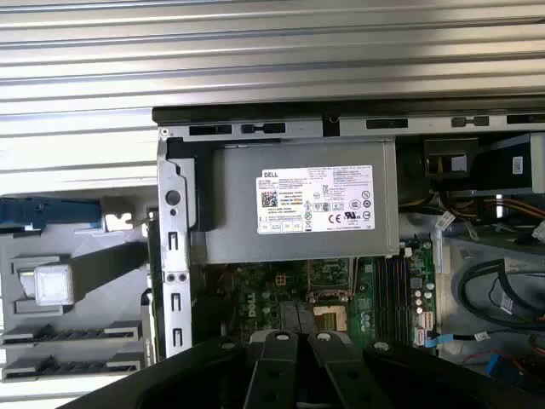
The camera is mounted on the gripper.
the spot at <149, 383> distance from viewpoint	85 millimeters
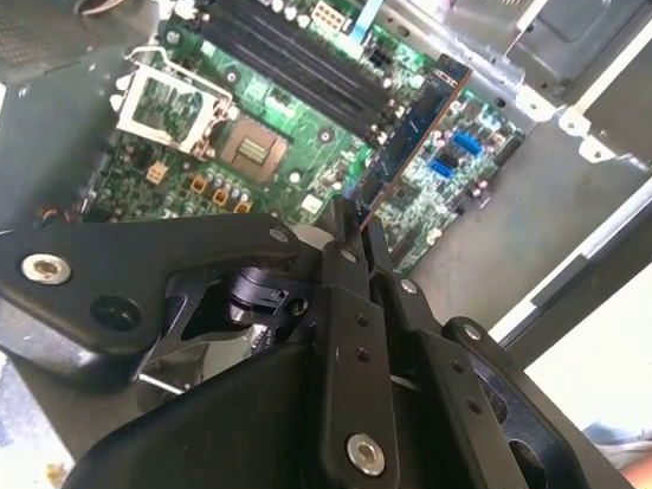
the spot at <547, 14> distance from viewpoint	300 millimeters
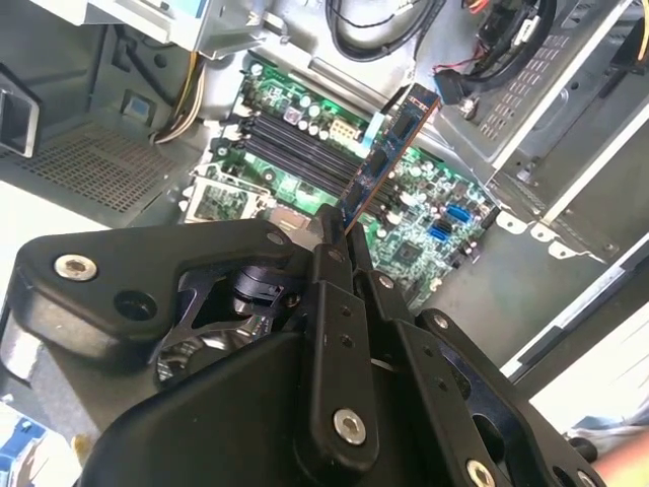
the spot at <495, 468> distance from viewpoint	66 millimeters
